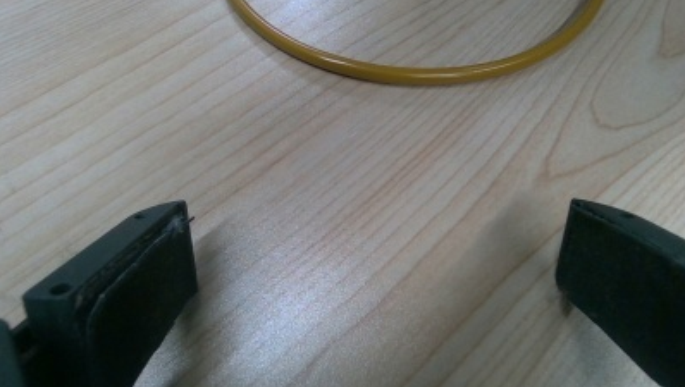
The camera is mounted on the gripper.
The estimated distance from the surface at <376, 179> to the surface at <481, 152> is 1.4 inches.
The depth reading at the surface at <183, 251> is 3.2 inches.
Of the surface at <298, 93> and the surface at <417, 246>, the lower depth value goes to the surface at <417, 246>.
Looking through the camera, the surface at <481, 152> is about 4.6 inches away.
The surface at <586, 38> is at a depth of 5.4 inches.
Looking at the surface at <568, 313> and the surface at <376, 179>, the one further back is the surface at <376, 179>.
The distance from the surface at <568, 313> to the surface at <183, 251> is 3.6 inches.
